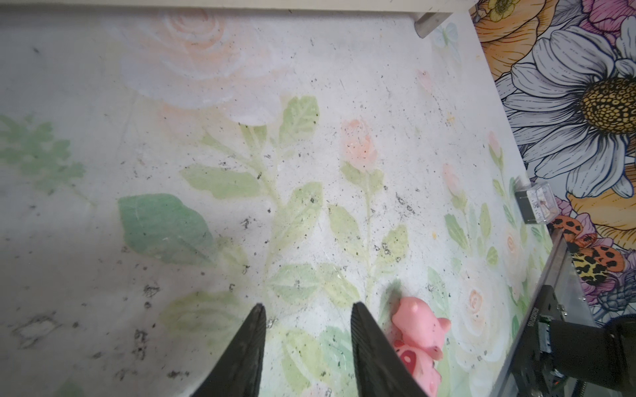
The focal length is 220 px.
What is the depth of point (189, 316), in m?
0.12
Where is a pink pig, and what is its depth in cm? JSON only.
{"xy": [422, 328], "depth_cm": 16.8}
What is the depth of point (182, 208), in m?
0.12
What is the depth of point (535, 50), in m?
0.47
